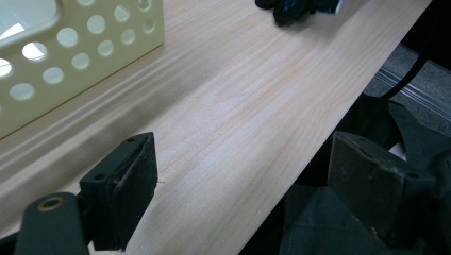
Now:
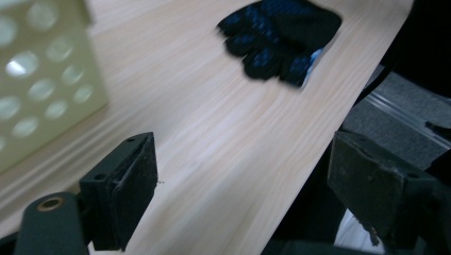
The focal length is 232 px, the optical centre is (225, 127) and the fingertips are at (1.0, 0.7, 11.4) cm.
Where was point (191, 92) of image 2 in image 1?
[235, 39]
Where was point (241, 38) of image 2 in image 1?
out of view
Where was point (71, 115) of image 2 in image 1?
[131, 50]
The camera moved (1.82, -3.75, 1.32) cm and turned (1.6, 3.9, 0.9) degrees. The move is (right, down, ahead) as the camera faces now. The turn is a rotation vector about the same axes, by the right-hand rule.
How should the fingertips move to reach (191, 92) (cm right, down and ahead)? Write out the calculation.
Same point in image 1: (235, 39)
Lens distortion: small
Corrected for the turn = (235, 39) rotated by (-1.6, -3.9, -0.9) degrees = (218, 46)
Shift in y = 46 - 92 = -46 px
Pixels from centre = 46 - 127 = -81 px
Depth = (focal length * move down - pixels from centre * move ahead) / shift = (232 * (-3.75) - (-81) * 1.32) / (-46) = (-870 - (-106.92)) / (-46) = -763.08 / (-46) = 16.6 cm
Right of the camera = (x - centre x) * depth / focal length = (191 - 225) * 16.6 / 232 = -2.4 cm
Down from the camera = (y - centre y) * depth / focal length = (92 - 127) * 16.6 / 232 = -2.5 cm
Offset = (right, down, depth) - fingertips = (-2.4, -2.5, 16.6) - (1.0, 0.7, 11.4) = (-3.4, -3.2, 5.2) cm
Between the fingers? no
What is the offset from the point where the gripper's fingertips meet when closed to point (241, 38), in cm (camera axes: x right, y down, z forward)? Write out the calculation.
Same point in image 1: out of view, so can't triangulate
Estimated depth: about 20.0 cm
Right of the camera = (x - centre x) * depth / focal length = (241 - 225) * 20.0 / 232 = 1.4 cm
Down from the camera = (y - centre y) * depth / focal length = (38 - 127) * 20.0 / 232 = -7.7 cm
Offset = (right, down, depth) - fingertips = (1.4, -7.7, 20.0) - (1.0, 0.7, 11.4) = (0.4, -8.4, 8.6) cm
Between the fingers? no
